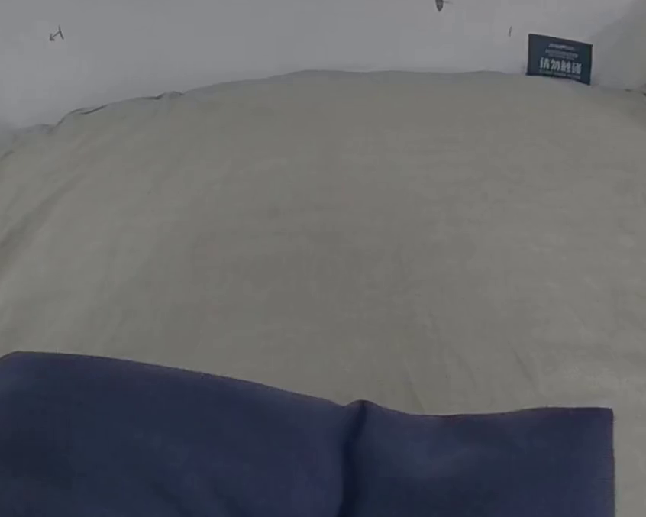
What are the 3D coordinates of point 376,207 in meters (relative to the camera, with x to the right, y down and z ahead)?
(0.037, -0.037, 0.310)

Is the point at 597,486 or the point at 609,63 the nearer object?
the point at 597,486

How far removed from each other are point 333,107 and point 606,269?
44.9 centimetres

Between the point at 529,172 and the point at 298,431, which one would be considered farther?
the point at 529,172

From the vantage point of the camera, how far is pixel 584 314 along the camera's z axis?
0.203m

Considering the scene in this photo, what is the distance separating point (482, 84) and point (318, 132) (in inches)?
17.82

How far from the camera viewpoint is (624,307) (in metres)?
0.206

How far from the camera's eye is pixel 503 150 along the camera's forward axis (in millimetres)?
406

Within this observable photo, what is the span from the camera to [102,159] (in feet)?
1.707

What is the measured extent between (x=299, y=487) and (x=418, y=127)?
1.473 feet

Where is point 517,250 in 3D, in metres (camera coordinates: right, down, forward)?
(0.119, -0.010, 0.254)

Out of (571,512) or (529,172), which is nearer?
(571,512)

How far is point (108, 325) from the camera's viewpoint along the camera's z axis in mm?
222

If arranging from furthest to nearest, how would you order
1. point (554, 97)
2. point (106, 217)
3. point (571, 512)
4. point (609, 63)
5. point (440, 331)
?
point (609, 63) → point (554, 97) → point (106, 217) → point (440, 331) → point (571, 512)

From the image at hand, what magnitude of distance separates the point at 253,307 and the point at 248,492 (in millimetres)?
132

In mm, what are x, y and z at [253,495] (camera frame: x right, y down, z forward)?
(-18, 60, 98)

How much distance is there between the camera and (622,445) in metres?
0.137

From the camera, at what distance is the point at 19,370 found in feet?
0.397

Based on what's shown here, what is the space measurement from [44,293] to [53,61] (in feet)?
3.752

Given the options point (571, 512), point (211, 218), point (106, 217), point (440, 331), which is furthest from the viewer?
point (106, 217)

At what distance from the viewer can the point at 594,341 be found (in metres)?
0.186

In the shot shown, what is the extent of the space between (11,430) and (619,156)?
0.544 metres

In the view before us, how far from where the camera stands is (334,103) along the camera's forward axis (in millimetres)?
620
